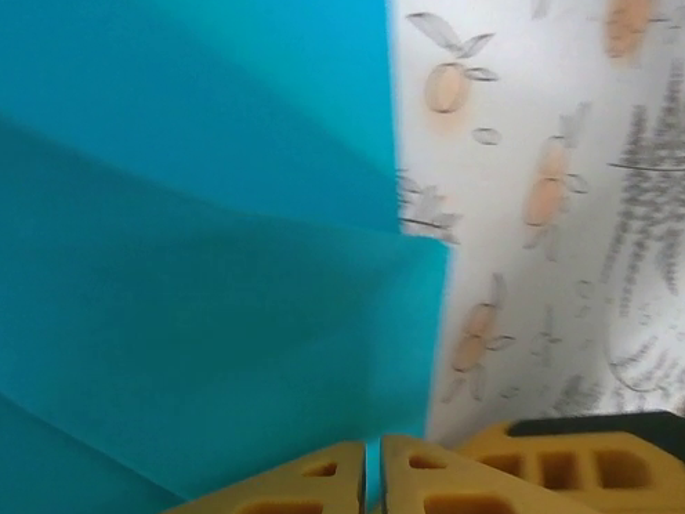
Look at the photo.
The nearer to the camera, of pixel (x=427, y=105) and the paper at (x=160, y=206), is the paper at (x=160, y=206).
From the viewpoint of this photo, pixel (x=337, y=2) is 7.0 cm away.
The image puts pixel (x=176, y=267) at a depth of 6.3 cm.
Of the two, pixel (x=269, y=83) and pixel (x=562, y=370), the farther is pixel (x=562, y=370).
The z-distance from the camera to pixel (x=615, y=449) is 10.8 cm.
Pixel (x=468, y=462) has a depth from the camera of 7.8 cm.
